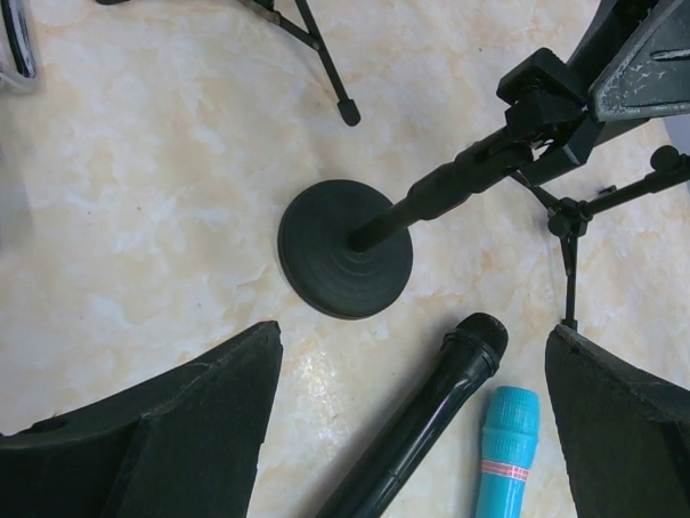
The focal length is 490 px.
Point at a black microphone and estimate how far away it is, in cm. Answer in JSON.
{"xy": [476, 342], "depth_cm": 38.2}
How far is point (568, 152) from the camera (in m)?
0.196
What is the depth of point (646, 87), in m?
0.208
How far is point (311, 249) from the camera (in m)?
0.354
